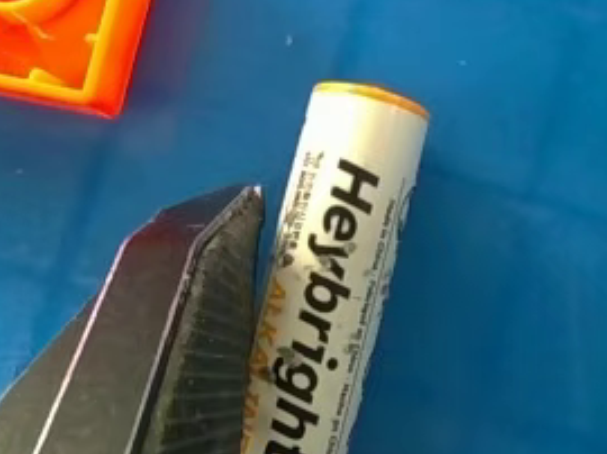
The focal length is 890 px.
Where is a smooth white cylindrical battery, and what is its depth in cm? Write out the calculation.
Pixel: (327, 309)
Endpoints: (265, 296), (379, 324)
Size in the image = √((379 − 265)² + (324 − 296)²) = 117 px
True size ≈ 1.3 cm
Distance = focal length × true size / size in the image = 890 × 1.3 / 117 = 9.9 cm
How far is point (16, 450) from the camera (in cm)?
6.2
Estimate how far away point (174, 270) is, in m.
0.076
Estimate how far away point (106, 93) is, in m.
0.109
